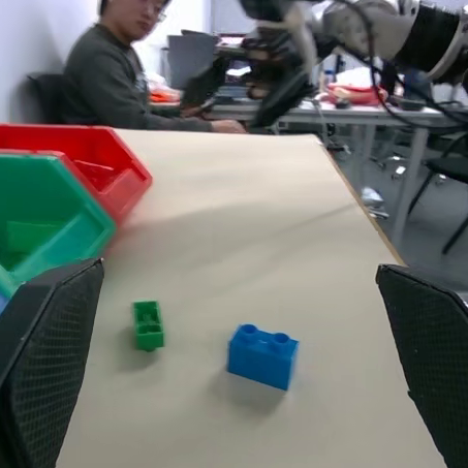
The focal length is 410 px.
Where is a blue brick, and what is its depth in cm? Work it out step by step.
Pixel: (261, 356)
Opposite edges: (228, 346), (294, 364)
Size in the image = √((294 − 228)² + (364 − 346)²) = 68 px
Actual size ≈ 3.3 cm
Depth = focal length × actual size / size in the image = 410 × 3.3 / 68 = 19.9 cm
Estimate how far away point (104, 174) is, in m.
0.357
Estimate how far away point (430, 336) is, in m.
0.078
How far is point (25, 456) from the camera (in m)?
0.061
